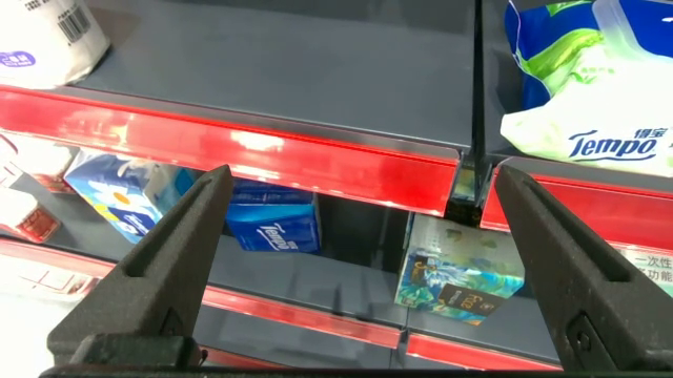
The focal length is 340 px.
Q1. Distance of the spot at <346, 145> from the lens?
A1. 23.2 cm

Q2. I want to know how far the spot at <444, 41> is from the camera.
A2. 28.1 cm

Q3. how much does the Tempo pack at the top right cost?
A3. Can't tell, there's no readable price for that pack in the photo.

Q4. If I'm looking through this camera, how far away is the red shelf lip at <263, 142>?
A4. 24.9 cm

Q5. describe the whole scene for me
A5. A gripper with two black fingers is facing dark grey store-style shelves with red front edges. Packaged goods sit on them, including blue and white Tempo packs, a box with a colourful printed design and some white items with red on the left. Much of the shelf space is empty.

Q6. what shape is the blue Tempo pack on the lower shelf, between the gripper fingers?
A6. It's a rectangular block, like a small box.

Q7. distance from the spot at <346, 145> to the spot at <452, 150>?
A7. 6.8 cm

